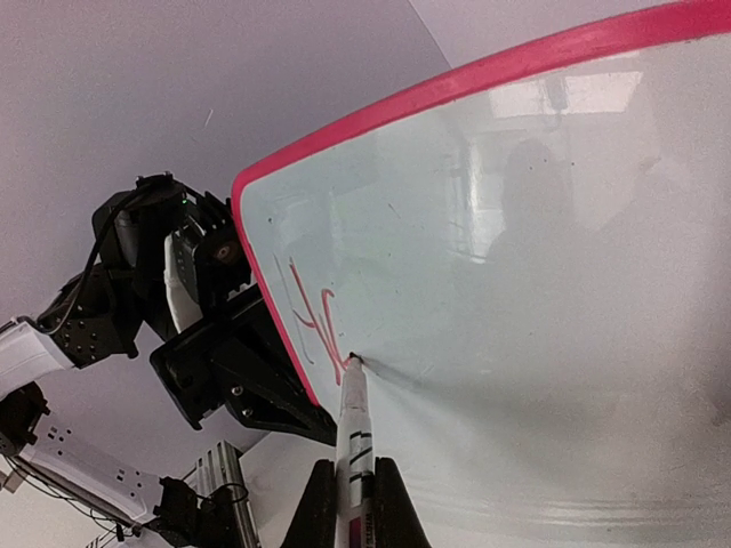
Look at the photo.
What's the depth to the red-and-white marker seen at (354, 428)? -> 10.4 centimeters
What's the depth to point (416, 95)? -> 7.7 centimeters
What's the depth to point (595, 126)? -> 5.6 centimeters
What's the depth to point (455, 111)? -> 7.3 centimeters
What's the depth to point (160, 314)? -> 25.7 centimeters
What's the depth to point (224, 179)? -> 55.4 centimeters
